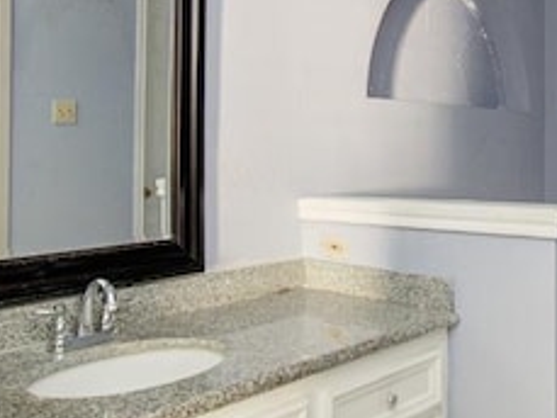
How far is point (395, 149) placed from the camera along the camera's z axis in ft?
7.69

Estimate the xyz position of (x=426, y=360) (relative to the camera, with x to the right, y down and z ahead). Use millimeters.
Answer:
(382, 375, 1689)

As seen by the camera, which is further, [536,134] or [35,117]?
[536,134]

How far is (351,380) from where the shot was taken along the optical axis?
1502 millimetres

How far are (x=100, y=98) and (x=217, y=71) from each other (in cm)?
34

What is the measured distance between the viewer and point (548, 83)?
10.0 ft

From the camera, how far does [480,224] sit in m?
1.61

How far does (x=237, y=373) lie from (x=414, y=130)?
1.37 m

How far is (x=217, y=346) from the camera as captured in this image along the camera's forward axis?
1.52m

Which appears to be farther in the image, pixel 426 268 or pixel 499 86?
pixel 499 86

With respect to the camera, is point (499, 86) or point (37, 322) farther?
point (499, 86)

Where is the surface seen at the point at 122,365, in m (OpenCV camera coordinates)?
(-0.31, 0.32, 1.54)

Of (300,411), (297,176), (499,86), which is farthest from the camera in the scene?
(499,86)

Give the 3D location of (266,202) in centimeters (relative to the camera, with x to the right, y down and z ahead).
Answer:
(-2, -3, 197)

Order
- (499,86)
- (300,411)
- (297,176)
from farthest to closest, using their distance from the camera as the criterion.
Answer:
(499,86) → (297,176) → (300,411)

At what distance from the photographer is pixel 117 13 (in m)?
1.62

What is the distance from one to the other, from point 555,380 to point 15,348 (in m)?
1.19

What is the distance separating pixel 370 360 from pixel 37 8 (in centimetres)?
106

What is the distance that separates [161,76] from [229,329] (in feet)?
2.09

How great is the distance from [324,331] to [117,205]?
57 cm

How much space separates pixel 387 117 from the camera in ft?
7.56

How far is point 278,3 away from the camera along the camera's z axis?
193cm

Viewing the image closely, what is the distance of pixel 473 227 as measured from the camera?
5.35 ft
